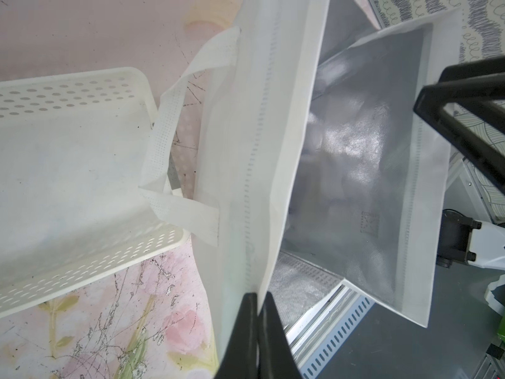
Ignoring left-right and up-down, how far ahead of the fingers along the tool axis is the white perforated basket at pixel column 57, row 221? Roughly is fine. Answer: 18 centimeters
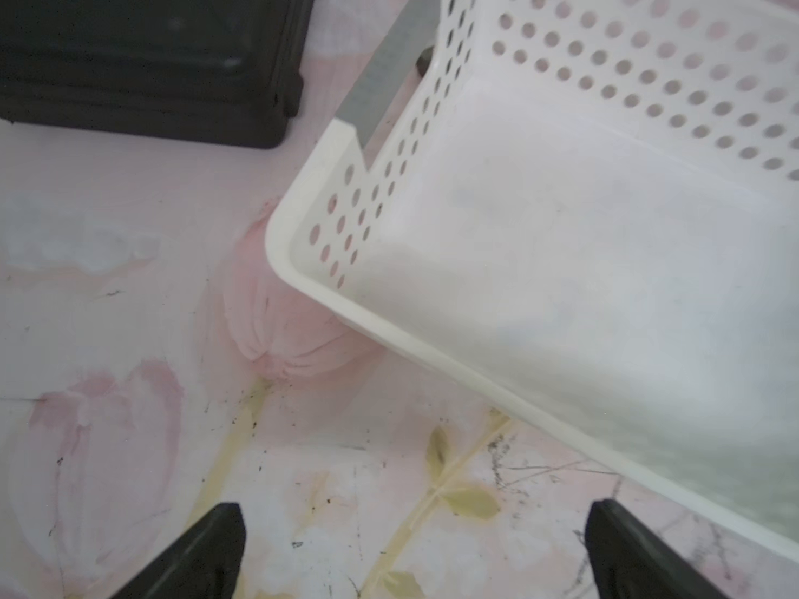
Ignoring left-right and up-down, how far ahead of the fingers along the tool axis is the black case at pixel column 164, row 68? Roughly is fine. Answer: 15 centimeters
